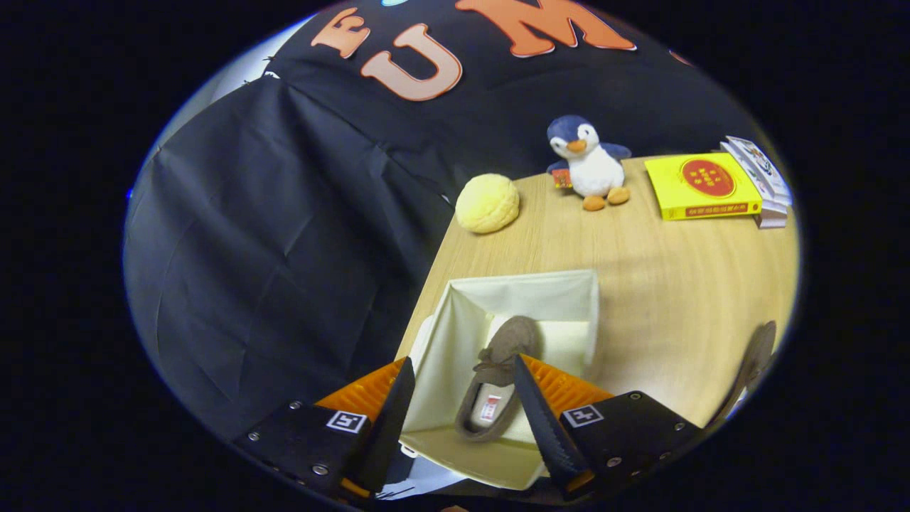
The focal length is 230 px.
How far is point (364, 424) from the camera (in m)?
0.062
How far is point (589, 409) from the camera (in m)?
0.065
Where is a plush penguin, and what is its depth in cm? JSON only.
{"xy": [595, 169], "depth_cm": 35.3}
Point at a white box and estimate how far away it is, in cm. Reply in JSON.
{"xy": [554, 297], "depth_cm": 25.7}
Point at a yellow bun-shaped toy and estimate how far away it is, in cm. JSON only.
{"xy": [488, 200], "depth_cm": 48.1}
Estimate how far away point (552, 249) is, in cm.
43.0
